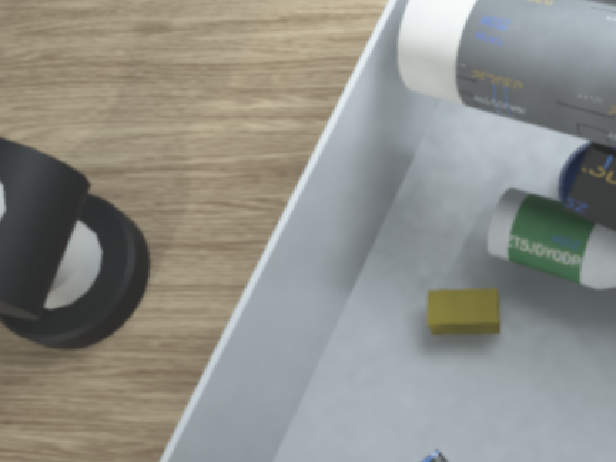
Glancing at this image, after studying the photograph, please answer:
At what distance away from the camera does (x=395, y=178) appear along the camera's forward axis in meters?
0.653

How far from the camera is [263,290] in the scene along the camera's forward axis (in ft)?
1.650

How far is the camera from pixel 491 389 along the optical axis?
601 millimetres

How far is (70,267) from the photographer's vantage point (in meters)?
0.642

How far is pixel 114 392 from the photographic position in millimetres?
676

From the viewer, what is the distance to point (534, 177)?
64.5 cm
